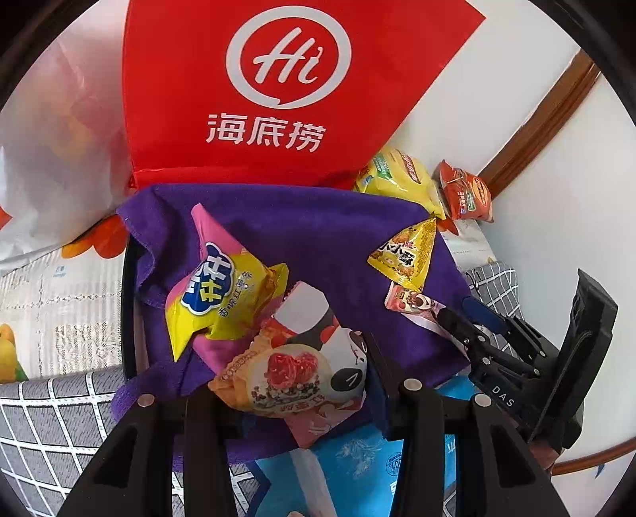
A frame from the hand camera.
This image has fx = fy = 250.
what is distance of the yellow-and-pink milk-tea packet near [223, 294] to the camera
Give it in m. 0.118 m.
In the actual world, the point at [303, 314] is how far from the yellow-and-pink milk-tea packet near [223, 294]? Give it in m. 0.051 m.
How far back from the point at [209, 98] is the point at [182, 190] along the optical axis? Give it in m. 0.053 m.
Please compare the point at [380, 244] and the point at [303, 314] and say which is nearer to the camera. The point at [303, 314].
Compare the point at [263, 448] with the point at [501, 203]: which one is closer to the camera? The point at [263, 448].
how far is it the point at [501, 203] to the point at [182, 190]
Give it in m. 0.683 m.
